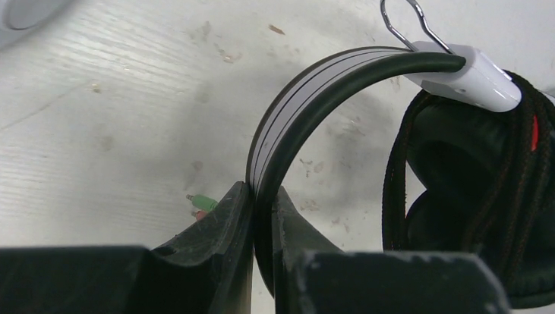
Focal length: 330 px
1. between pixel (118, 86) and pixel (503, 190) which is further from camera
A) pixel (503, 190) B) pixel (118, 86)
B)
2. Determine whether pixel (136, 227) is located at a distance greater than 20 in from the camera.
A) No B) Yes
A)
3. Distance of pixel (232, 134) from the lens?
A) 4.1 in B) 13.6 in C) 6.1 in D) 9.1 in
D)
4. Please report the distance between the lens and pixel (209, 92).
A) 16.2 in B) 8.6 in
B)
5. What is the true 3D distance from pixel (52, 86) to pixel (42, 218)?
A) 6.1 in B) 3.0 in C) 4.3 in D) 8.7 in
B)
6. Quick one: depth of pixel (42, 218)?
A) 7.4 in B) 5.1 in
A)
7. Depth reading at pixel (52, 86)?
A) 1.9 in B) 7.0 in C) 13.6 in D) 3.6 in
B)
